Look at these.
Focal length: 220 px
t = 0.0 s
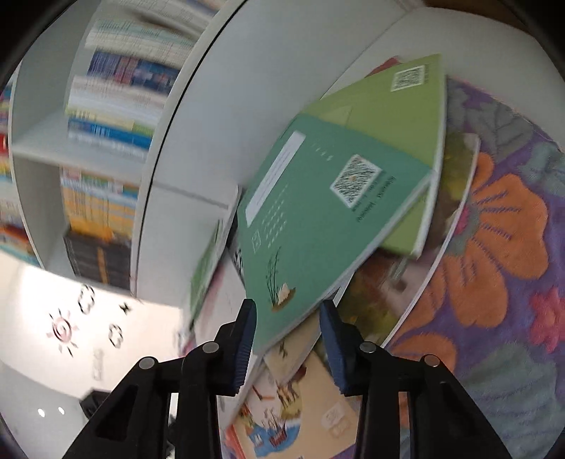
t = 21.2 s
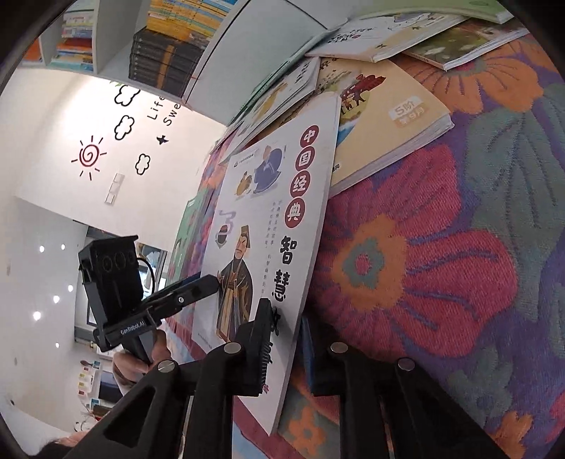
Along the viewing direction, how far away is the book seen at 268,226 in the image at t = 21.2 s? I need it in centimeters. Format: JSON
{"answer_cm": 15.0}
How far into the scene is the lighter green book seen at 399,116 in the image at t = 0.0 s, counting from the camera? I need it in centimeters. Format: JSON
{"answer_cm": 10.6}
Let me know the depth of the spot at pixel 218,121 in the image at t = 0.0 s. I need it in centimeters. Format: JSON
{"answer_cm": 27.1}
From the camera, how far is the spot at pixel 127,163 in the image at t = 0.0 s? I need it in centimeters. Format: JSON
{"answer_cm": 28.7}
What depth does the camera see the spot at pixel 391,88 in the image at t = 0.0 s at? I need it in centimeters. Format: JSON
{"answer_cm": 11.4}
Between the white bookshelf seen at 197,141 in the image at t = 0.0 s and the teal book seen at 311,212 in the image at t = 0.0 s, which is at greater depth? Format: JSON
{"answer": "white bookshelf"}
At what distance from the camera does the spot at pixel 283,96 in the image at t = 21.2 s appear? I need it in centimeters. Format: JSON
{"answer_cm": 18.8}
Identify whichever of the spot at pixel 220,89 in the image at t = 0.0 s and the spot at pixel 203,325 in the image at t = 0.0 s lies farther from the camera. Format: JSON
{"answer": "spot at pixel 203,325 in the image at t = 0.0 s"}
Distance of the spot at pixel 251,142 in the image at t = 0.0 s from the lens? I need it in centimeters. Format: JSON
{"answer_cm": 31.2}
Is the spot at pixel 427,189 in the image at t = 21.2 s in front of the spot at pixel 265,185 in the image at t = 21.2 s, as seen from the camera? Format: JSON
{"answer": true}
